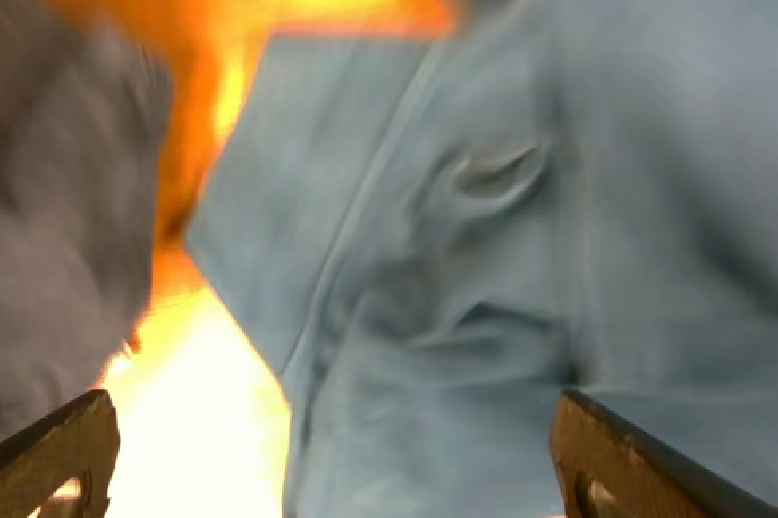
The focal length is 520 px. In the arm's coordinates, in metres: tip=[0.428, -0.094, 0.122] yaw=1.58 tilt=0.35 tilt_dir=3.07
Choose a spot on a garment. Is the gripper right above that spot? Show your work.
Garment: at (520, 214)
Spot straight below the gripper: (328, 275)
Error right in the picture: about 0.085 m
Error up in the picture: about 0.027 m
Picture right, in the arm's axes = (cos(yaw), sin(yaw)) = (cos(1.58), sin(1.58)) = (-0.009, 1.000)
Picture up, in the arm's axes = (-sin(yaw), cos(yaw)) = (-1.000, -0.009)
Move = error right * picture right + error up * picture up = 0.085 * (-0.009, 1.000) + 0.027 * (-1.000, -0.009) = (-0.028, 0.085) m
New position = tip + move = (0.428, -0.094) + (-0.028, 0.085) = (0.400, -0.009) m
Distance to move = sqrt((-0.028)^2 + 0.085^2) = 0.089 m
Lined up (within 0.02 m)? 0.089 >= 0.02, so no
